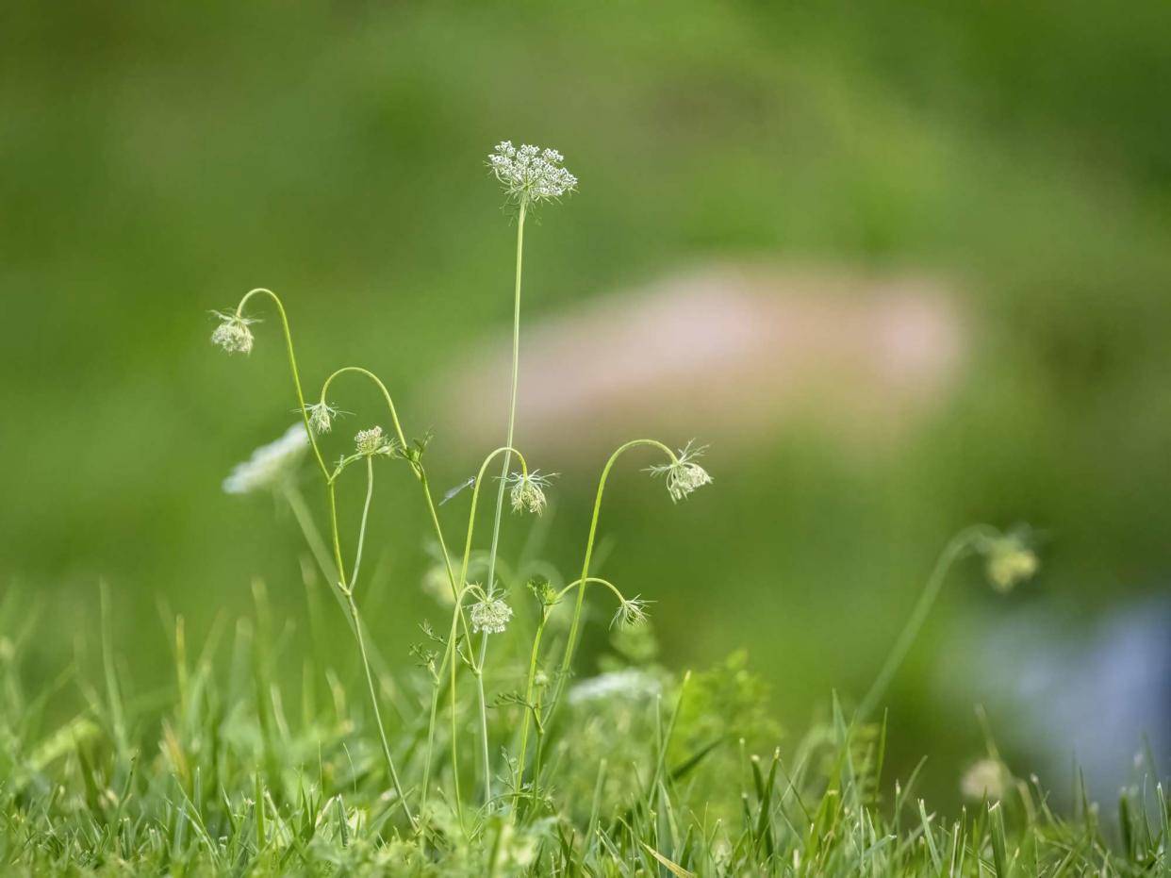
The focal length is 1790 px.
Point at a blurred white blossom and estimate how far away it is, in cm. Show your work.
Position in the image: (270, 462)
Endpoints: (226, 491), (307, 436)
Span in the image = sqrt((307 - 226)^2 + (491 - 436)^2) = 98 px
Real span ≈ 5.1 cm
Distance from the camera = focal length * real span / span in the image = 1790 * 5.1 / 98 = 93.2 cm
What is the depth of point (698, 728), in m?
1.044
